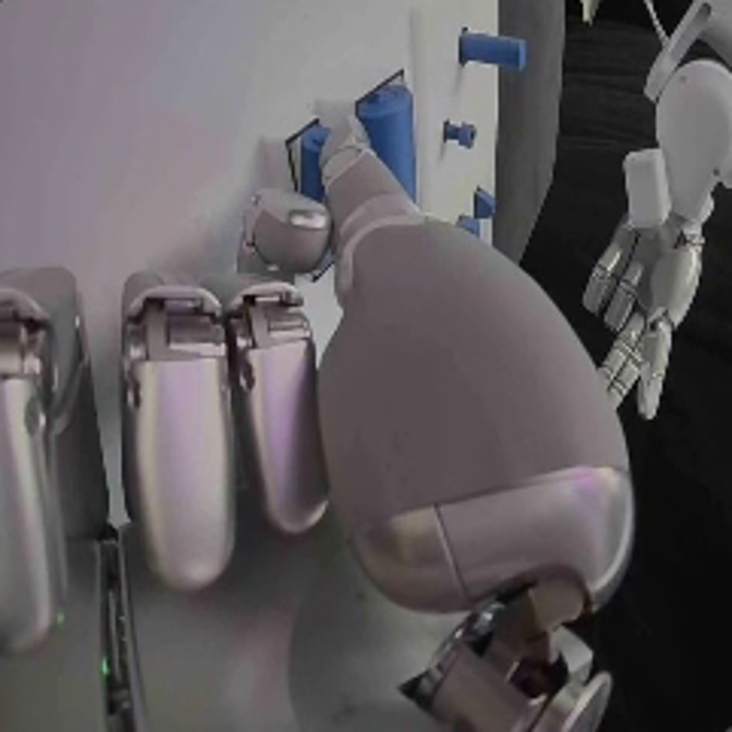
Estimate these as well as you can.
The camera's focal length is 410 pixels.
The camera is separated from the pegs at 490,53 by 0.215 meters.
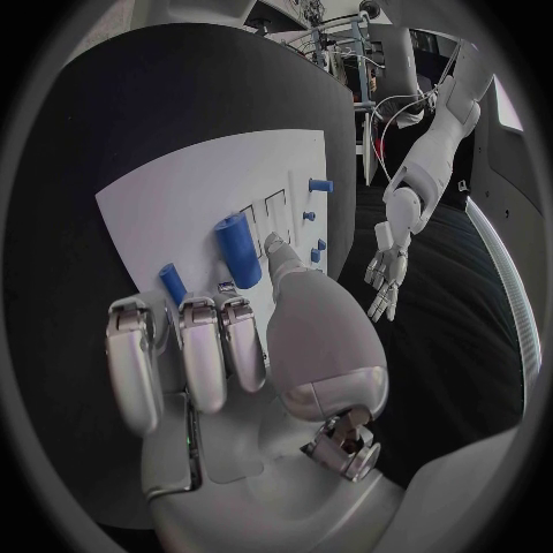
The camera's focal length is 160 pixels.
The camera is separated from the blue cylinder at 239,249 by 0.133 meters.
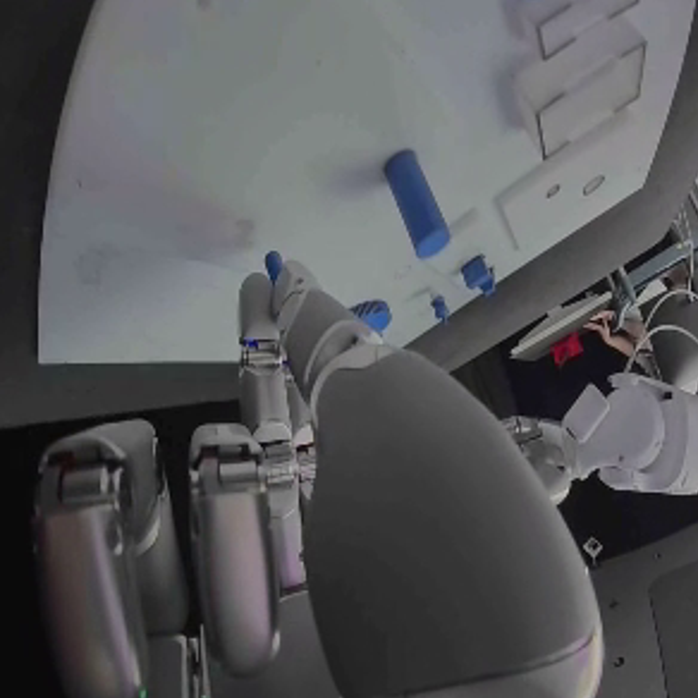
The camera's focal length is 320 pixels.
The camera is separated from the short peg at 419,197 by 0.129 meters.
